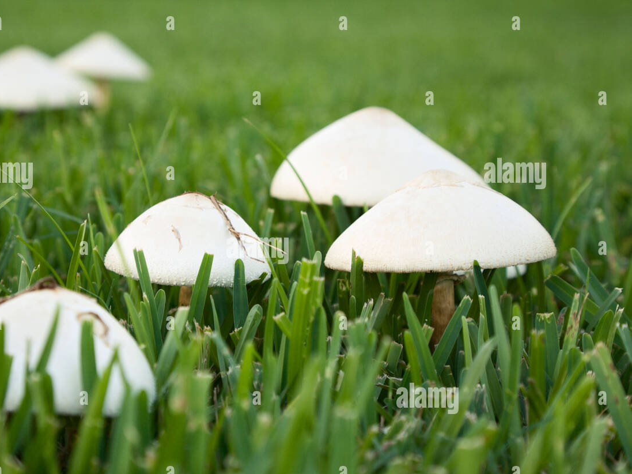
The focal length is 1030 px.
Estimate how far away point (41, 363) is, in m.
0.408
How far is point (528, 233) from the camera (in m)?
0.480
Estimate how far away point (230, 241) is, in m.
0.501
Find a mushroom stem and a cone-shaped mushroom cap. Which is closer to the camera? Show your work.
Mushroom stem: at (442, 305), depth ≈ 53.3 cm
Cone-shaped mushroom cap: at (442, 229), depth ≈ 47.3 cm
Compare the depths: 47.3 < 53.3
Closer to the camera: cone-shaped mushroom cap
